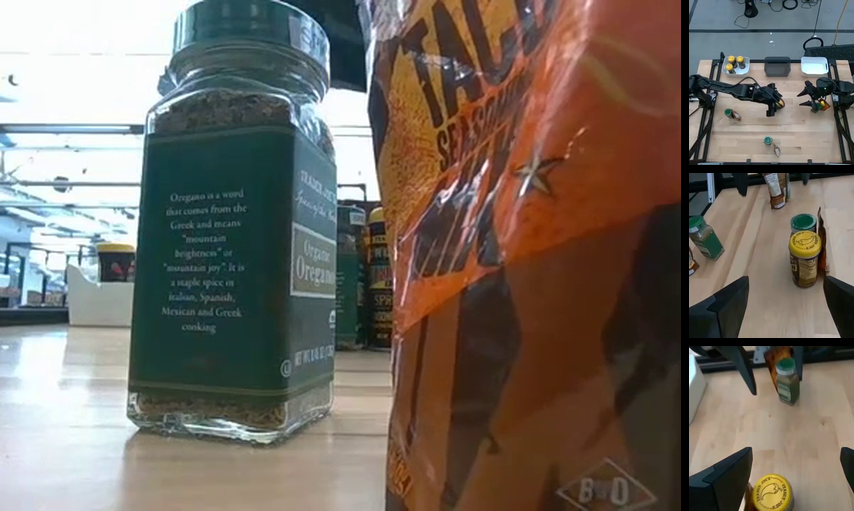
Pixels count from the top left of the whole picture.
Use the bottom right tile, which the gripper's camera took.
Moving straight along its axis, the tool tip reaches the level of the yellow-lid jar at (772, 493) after 5 centimeters.
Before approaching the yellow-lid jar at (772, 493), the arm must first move 2 centimeters left and 8 centimeters down.
